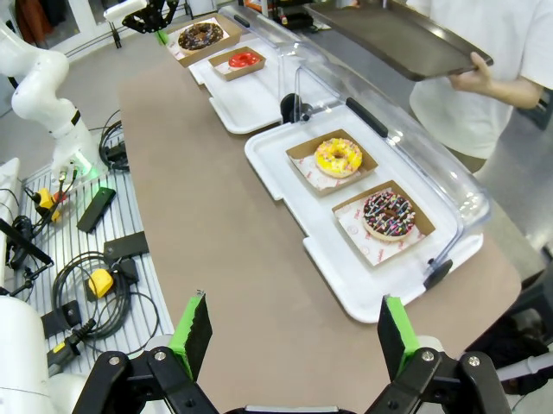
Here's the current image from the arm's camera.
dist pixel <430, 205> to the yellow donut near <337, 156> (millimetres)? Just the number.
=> 211
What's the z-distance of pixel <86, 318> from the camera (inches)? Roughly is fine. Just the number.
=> 25
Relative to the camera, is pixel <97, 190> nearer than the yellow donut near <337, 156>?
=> No
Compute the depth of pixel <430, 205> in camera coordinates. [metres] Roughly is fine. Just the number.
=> 0.56
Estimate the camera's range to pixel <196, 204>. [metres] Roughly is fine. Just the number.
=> 0.61
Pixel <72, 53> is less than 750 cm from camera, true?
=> Yes
